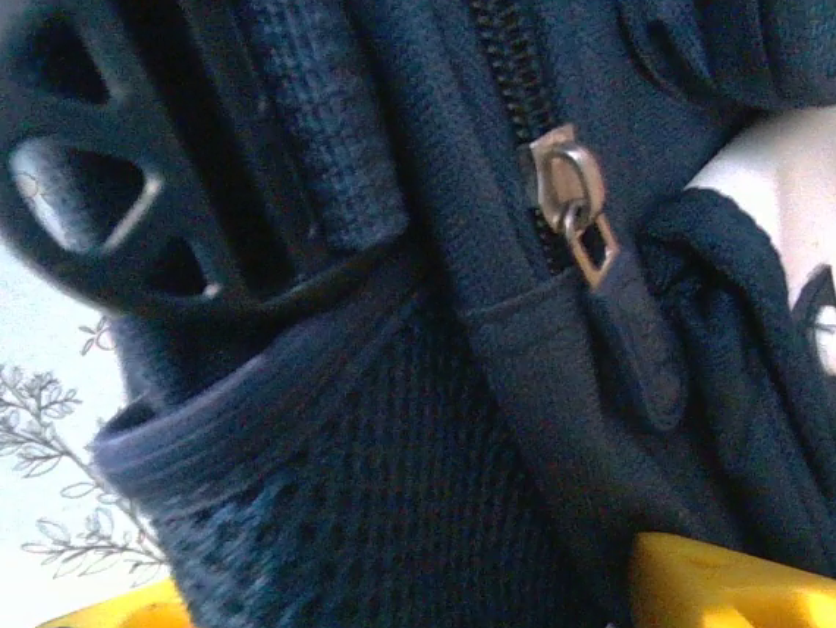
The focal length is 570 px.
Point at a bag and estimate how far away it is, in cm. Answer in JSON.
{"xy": [445, 344], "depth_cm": 7.0}
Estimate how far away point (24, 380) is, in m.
0.142
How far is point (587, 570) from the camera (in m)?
0.085
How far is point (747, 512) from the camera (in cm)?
10.5
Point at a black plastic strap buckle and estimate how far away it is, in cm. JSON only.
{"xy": [213, 172], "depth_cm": 5.6}
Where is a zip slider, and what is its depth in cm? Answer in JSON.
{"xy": [565, 176], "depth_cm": 7.5}
